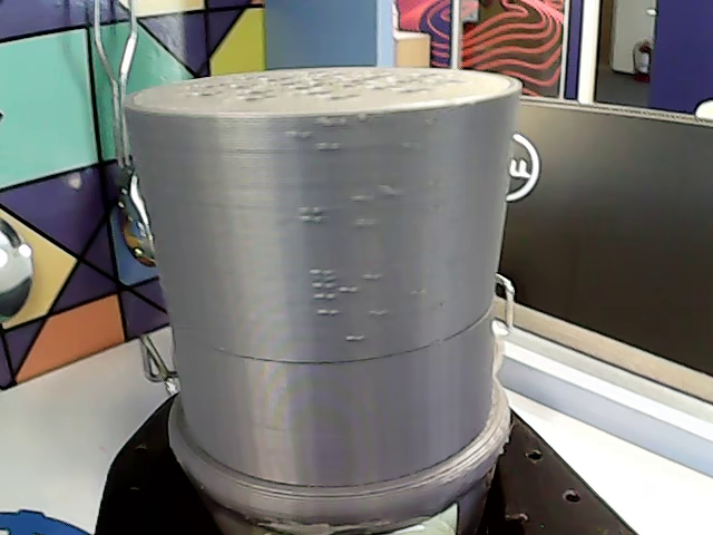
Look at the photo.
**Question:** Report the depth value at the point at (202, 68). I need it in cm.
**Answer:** 28.8 centimetres

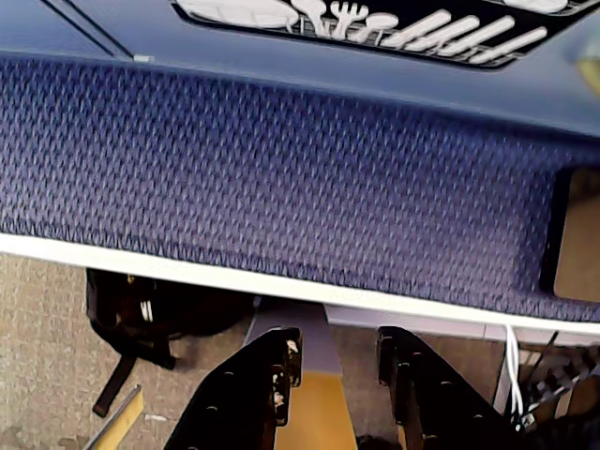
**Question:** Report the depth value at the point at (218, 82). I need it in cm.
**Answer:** 33.1 centimetres

